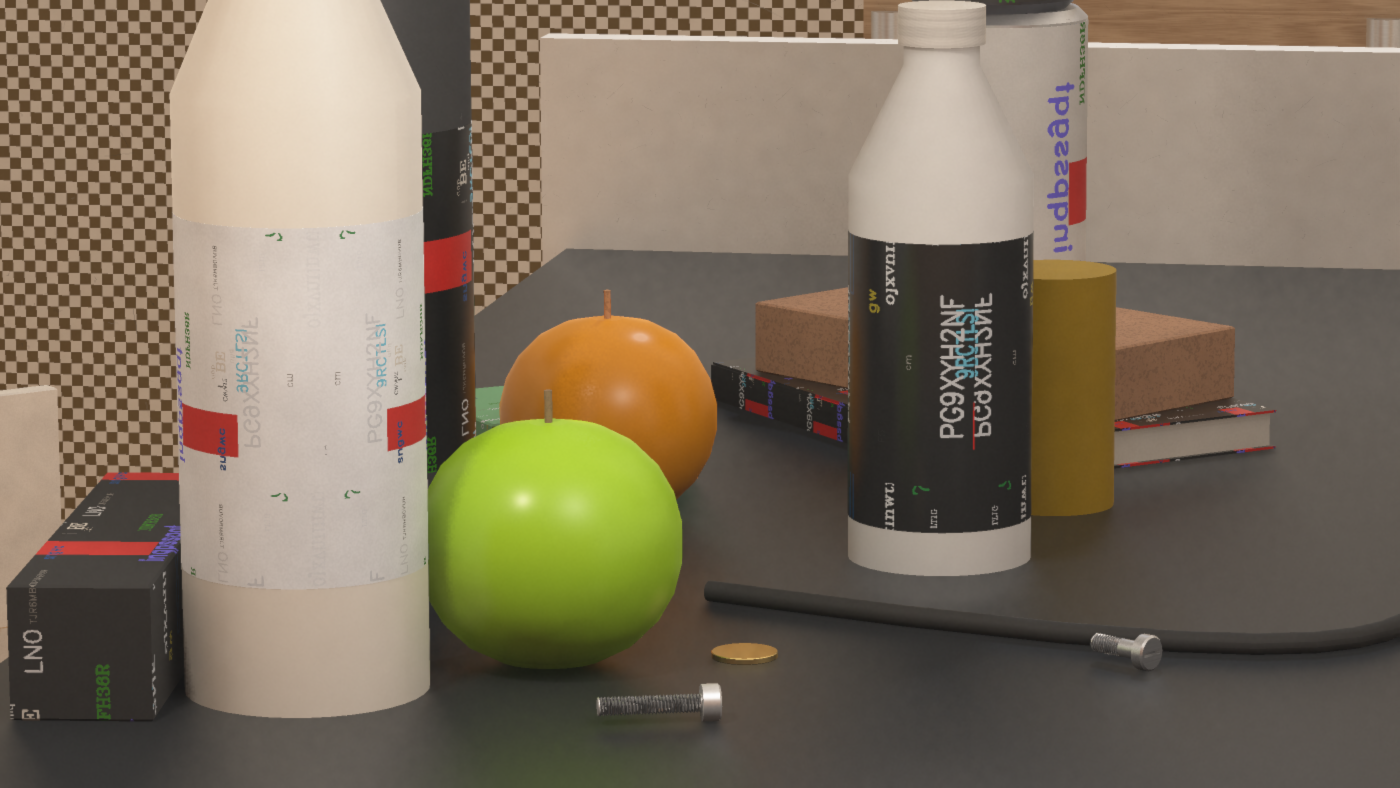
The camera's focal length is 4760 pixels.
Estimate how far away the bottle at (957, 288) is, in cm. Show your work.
Actual size ~ 6.3 cm
Edges: (848, 288), (1032, 288)
Size in pixels = 1032 - 848 = 184 px
Depth = focal length * actual size / size in pixels = 4760 * 6.3 / 184 = 163.0 cm
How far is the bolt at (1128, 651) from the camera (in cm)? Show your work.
Actual size ~ 2.1 cm
Edges: (1096, 651), (1161, 652)
Size in pixels = sqrt((1161 - 1096)**2 + (652 - 651)**2) = 65 px
Depth = focal length * actual size / size in pixels = 4760 * 2.1 / 65 = 153.8 cm
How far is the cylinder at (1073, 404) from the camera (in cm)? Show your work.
Actual size ~ 9.2 cm
Edges: (1072, 515), (1075, 260)
Size in pixels = sqrt((1075 - 1072)**2 + (515 - 260)**2) = 255 px
Depth = focal length * actual size / size in pixels = 4760 * 9.2 / 255 = 171.7 cm
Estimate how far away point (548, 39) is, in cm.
231.2
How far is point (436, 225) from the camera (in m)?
1.592
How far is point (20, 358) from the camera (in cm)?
422.0
